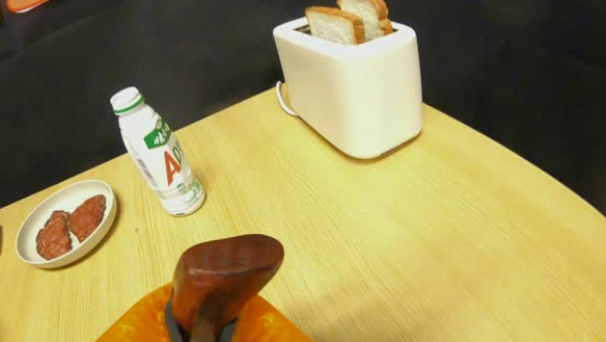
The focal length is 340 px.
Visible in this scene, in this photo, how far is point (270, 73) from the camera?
2.365 ft

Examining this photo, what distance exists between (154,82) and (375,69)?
48.6 centimetres

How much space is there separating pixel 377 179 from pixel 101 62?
0.563 meters

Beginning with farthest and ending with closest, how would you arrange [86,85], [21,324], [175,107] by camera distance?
[175,107], [86,85], [21,324]

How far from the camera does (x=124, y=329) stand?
0.086 meters

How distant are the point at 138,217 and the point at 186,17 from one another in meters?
0.449

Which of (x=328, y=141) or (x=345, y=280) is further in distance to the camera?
(x=328, y=141)

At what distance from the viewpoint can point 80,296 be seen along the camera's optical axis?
31.9cm

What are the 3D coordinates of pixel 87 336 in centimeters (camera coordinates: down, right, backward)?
(21.9, -21.2, -27.0)

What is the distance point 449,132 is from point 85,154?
721 mm

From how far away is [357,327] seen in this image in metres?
0.256

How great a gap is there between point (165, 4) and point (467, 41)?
0.697 m

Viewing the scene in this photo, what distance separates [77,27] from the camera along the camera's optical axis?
47.4 centimetres

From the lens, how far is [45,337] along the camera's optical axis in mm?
264

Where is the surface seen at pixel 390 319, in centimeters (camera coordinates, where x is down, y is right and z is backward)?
(14.1, 8.5, -25.4)

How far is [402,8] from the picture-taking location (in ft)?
2.455

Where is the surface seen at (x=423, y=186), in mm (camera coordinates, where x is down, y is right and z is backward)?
(23, 141, -367)

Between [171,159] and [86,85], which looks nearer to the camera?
[171,159]

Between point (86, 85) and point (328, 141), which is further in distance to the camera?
point (86, 85)

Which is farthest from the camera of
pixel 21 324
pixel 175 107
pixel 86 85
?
pixel 175 107

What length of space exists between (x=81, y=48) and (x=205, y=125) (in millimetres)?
312

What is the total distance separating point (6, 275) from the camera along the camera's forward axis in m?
0.351

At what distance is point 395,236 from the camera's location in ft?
1.070
